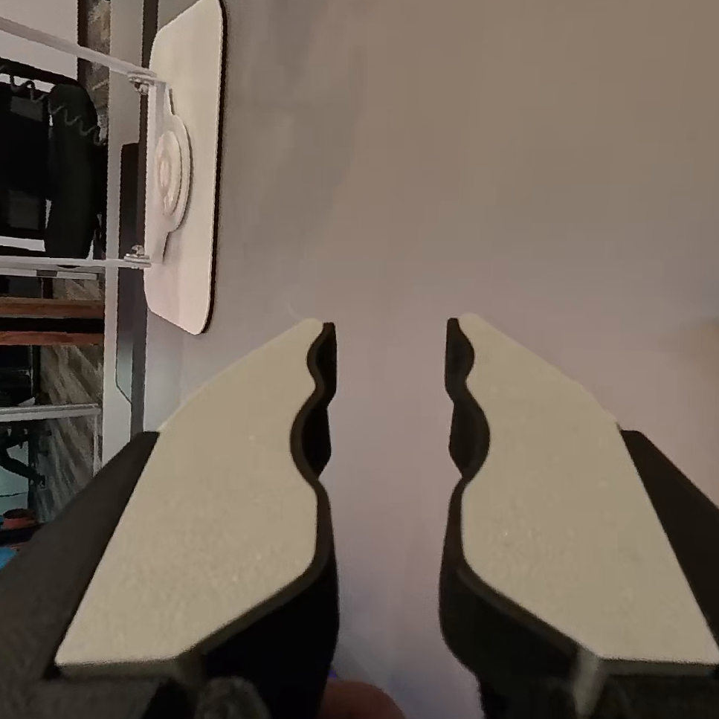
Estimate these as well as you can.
What's the z-distance of pixel column 553, row 43 from the camera (mm)? Reply in plain English.
Around 180mm.
Is the gap between the camera and pixel column 595, row 297 smaller than 300mm? Return a boolean.
true
Can you tell if pixel column 676, row 350 is more than 270mm away from the camera? Return a boolean.
false
From where the camera stands, is pixel column 183, row 268 or pixel column 494, row 594 closer? Reply in plain English.
Pixel column 494, row 594 sits closer.
is pixel column 464, row 268 more distant from the lens than pixel column 565, row 425
Return a boolean.
true
how far pixel column 676, row 350 from pixel column 565, row 425
Answer in mm. Reply in plain English.
Best guess: 77mm.
Could you work out the distance between pixel column 494, row 594 and pixel column 464, row 268 (mm)? Reply in plain English.
They're about 160mm apart.
